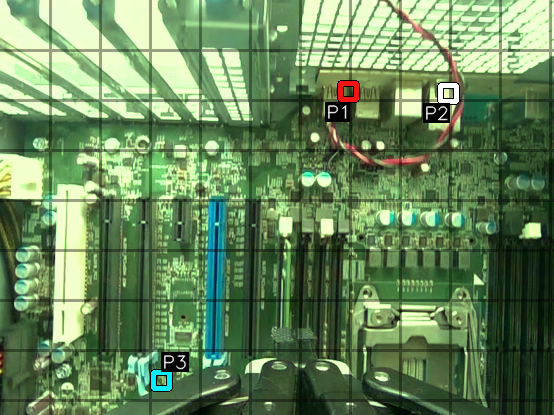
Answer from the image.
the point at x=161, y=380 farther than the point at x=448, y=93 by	2.6 cm
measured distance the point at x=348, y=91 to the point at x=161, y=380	19.7 cm
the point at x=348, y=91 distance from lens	18.8 cm
